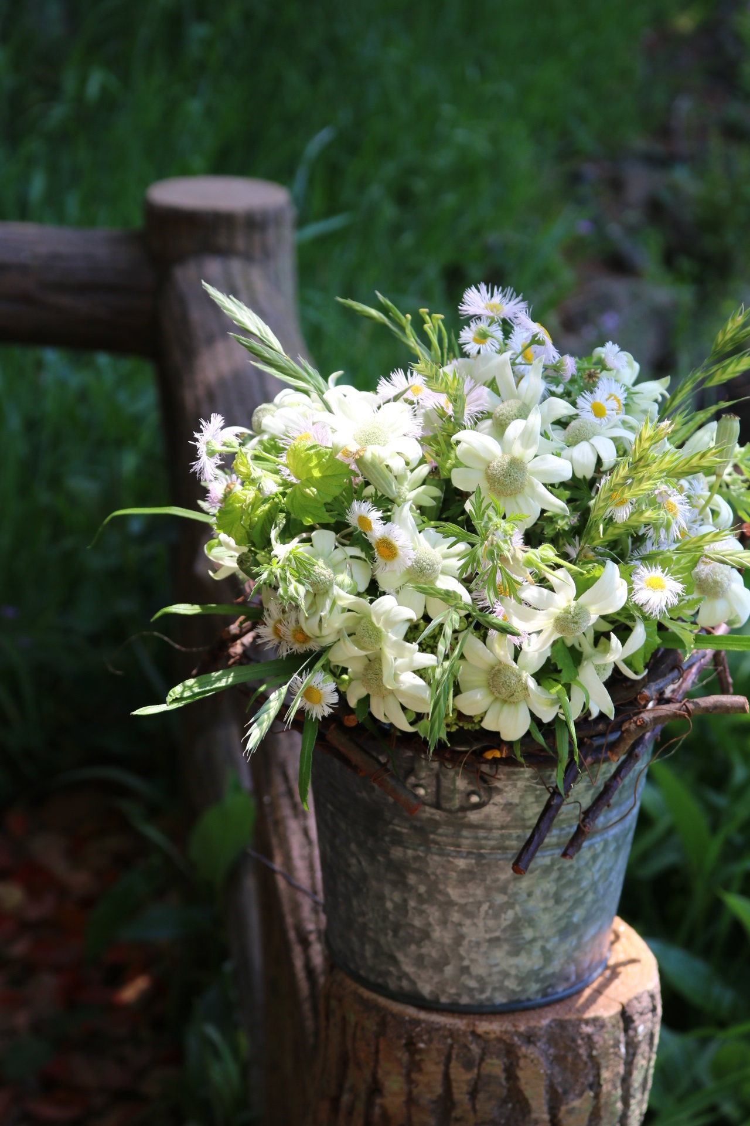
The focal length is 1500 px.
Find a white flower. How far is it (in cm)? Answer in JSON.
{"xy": [566, 606], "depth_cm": 67.9}
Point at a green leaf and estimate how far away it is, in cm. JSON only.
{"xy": [224, 681], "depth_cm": 70.7}
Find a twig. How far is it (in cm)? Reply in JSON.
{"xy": [607, 796], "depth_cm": 74.2}
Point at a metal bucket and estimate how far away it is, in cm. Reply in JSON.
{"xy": [468, 885], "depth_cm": 76.0}
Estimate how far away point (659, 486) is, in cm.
70.6
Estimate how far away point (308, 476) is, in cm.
69.8
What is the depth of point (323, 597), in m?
0.69
